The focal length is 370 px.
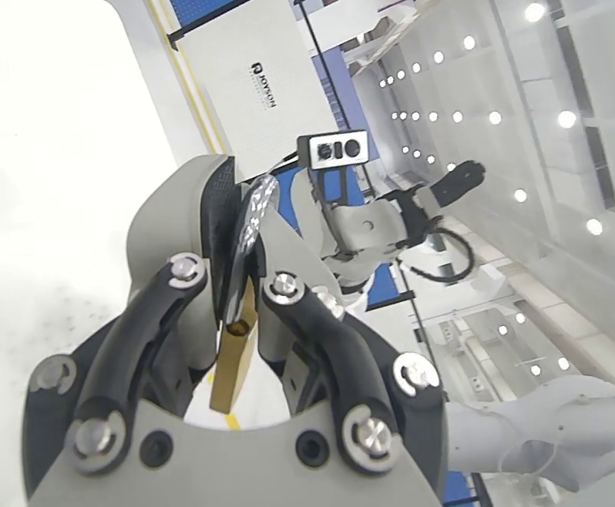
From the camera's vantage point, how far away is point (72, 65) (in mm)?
419

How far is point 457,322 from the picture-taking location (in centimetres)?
650.4

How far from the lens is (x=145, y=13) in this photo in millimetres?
2431

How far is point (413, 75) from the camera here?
662.2 cm

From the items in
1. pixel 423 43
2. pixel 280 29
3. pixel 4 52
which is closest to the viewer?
pixel 4 52

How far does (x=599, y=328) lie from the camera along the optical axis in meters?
5.591

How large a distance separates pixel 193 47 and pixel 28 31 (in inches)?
116.53

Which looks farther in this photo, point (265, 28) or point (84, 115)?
point (265, 28)

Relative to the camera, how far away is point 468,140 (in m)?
6.287

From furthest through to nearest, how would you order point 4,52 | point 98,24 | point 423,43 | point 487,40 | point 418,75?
point 418,75
point 423,43
point 487,40
point 98,24
point 4,52

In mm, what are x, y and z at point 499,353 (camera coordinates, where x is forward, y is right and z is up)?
(6271, 2861, -1471)

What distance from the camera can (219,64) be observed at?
2.878m

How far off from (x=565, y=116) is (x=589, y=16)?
1.176 metres

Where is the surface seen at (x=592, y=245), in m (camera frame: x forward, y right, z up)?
(5.070, 3.523, 0.113)

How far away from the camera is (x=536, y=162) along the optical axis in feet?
17.002

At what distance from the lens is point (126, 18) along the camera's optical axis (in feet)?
6.885

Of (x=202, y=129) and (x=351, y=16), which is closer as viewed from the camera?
(x=202, y=129)

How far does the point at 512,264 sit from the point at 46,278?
7.282 meters

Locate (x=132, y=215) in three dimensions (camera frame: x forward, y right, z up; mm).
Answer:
(495, -248, 51)

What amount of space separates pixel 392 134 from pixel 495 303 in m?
3.345

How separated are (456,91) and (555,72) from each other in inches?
68.72

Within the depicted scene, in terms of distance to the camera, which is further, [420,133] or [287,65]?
[420,133]

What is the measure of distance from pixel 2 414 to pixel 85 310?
0.409 ft
